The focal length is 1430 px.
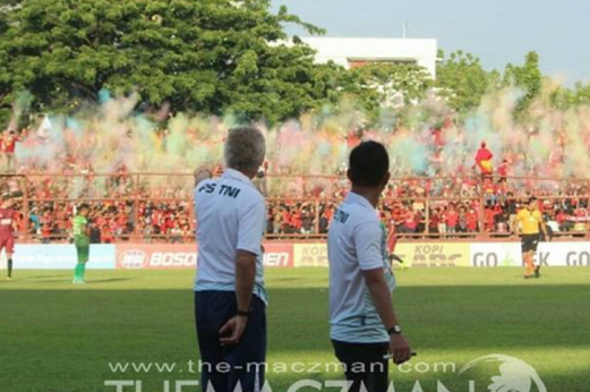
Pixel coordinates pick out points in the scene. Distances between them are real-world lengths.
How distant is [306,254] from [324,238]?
96 centimetres

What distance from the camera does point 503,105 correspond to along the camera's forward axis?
248ft

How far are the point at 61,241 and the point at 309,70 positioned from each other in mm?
22423

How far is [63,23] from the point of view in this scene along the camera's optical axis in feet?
208

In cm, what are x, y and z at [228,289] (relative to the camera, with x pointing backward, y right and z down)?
(-772, -36, 51)

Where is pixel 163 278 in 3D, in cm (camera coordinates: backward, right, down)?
(-3818, -351, 219)

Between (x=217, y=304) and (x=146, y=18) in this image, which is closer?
(x=217, y=304)

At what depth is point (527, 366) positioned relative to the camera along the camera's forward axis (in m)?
14.1

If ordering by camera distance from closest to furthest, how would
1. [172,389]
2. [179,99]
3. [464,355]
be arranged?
1. [172,389]
2. [464,355]
3. [179,99]

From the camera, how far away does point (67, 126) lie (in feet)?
199

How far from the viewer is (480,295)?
28.1m

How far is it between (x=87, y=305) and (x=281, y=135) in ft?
123

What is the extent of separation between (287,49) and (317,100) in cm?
273

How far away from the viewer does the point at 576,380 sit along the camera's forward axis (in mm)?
13085

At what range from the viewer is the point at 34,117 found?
62.1m

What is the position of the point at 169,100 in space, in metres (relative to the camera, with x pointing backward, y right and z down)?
(-64.20, -5.64, -4.30)

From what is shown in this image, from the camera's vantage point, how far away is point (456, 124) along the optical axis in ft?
225

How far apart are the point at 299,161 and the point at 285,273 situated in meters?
18.8

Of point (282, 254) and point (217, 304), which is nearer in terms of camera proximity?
point (217, 304)

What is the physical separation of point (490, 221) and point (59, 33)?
79.6 feet

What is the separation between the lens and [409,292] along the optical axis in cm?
2925

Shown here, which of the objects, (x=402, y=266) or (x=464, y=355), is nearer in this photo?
(x=464, y=355)

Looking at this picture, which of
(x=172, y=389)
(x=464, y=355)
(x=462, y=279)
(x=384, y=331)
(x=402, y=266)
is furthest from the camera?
(x=402, y=266)
